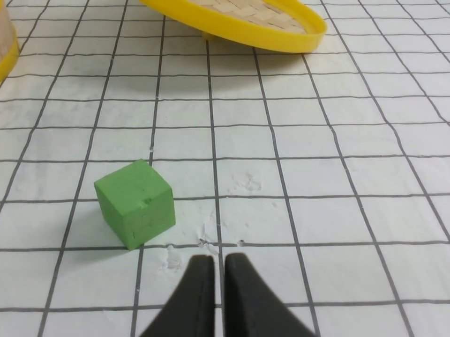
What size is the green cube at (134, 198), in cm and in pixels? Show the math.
Physical span ≈ 4.7 cm
Edges: (117, 170), (157, 235)
Span in pixels = sqrt((157 - 117)^2 + (235 - 170)^2) = 76 px
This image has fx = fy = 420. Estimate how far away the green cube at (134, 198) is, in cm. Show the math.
Depth = focal length * physical span / span in pixels = 420 * 4.7 / 76 = 26.0 cm
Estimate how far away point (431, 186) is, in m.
0.30
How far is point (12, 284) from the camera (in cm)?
24.3
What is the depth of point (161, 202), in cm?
24.9
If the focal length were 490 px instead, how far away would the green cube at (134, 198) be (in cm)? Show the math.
Depth = focal length * physical span / span in pixels = 490 * 4.7 / 76 = 30.3 cm
